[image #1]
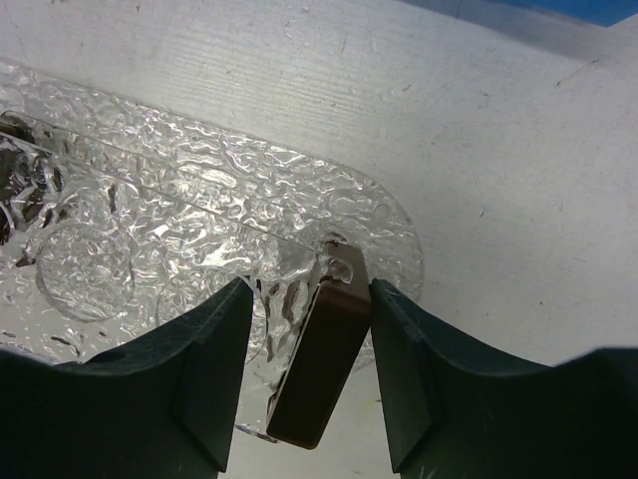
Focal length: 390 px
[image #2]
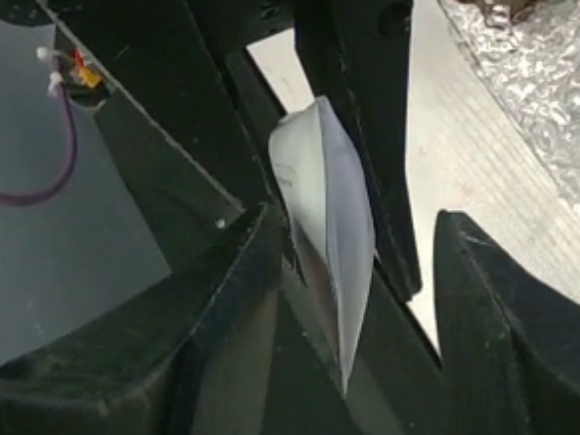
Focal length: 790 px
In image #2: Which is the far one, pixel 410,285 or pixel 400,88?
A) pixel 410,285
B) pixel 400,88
A)
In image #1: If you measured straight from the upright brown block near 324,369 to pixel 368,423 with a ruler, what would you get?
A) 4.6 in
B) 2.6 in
A)
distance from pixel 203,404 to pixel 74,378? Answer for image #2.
0.6 in
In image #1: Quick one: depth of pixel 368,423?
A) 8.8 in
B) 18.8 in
A)
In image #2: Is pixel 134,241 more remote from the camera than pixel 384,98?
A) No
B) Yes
B)
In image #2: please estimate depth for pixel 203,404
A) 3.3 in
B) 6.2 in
A)
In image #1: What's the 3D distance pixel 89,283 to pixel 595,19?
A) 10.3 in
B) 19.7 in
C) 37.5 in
A)
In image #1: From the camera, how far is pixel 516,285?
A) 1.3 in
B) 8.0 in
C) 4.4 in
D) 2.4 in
B)
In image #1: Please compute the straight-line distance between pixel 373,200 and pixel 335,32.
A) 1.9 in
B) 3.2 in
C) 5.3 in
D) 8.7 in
B)
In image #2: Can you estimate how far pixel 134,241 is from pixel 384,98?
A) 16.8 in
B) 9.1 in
A)
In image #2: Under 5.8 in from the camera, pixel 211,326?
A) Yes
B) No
A)
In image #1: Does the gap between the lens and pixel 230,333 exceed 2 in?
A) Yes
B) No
A)
